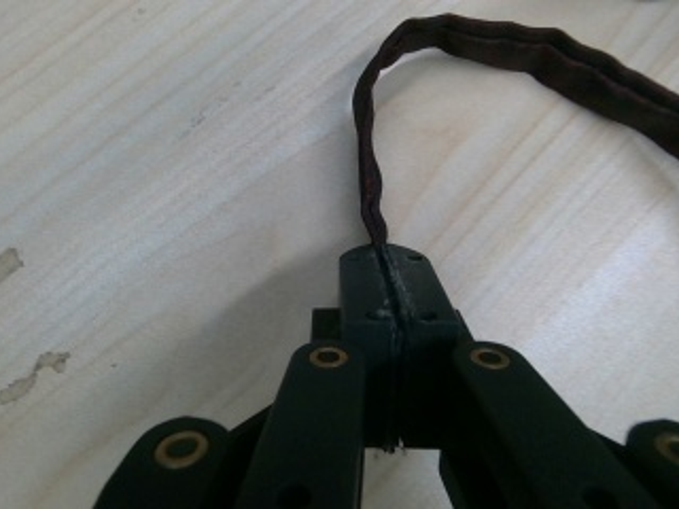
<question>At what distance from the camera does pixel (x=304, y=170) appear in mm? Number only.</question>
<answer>116</answer>
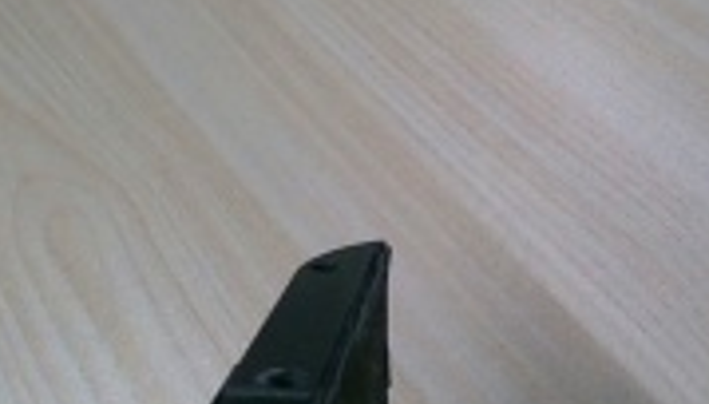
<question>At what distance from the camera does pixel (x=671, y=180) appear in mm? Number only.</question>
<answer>148</answer>
